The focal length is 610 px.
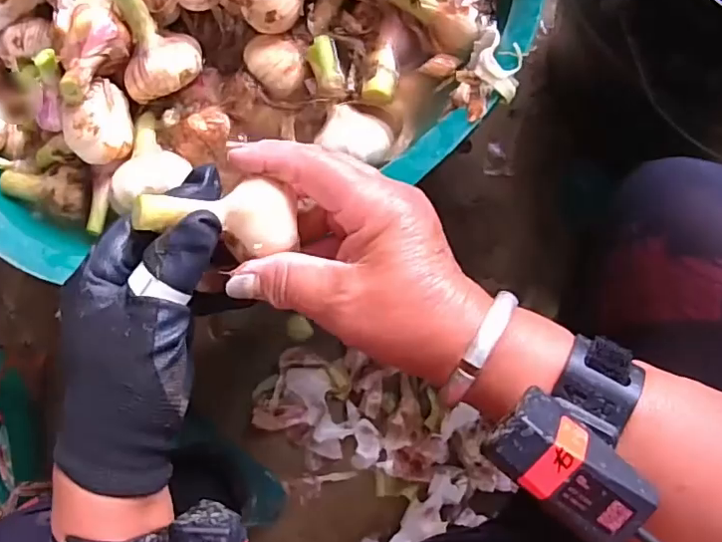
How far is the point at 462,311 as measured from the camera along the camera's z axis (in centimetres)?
25.1

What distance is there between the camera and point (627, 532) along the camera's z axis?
7.95 inches

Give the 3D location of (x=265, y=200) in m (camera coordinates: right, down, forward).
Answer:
(-0.043, -0.032, 0.271)

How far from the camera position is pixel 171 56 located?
0.414 meters

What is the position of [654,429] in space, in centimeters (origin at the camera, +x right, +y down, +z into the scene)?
(12.2, 6.5, 22.7)

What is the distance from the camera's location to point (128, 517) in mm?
254

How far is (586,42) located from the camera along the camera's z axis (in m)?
0.501

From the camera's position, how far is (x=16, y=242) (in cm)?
41.4

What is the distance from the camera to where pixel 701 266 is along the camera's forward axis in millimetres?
261

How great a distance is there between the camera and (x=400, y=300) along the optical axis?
0.245 m

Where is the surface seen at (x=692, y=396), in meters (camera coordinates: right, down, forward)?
(0.144, 0.054, 0.234)

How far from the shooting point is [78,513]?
0.807ft
